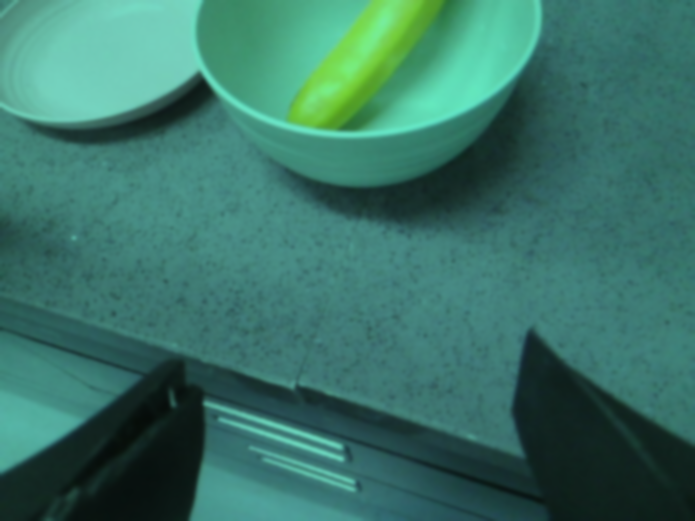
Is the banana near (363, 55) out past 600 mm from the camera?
No
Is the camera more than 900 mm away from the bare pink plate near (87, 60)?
No
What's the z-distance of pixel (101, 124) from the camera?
376 mm
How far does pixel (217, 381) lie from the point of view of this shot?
352 mm
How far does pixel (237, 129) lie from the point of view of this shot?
391 mm
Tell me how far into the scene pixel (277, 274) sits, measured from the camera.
328 mm
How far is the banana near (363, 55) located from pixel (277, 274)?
147 mm
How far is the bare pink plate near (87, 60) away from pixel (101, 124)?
94 mm
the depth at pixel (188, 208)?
357 mm
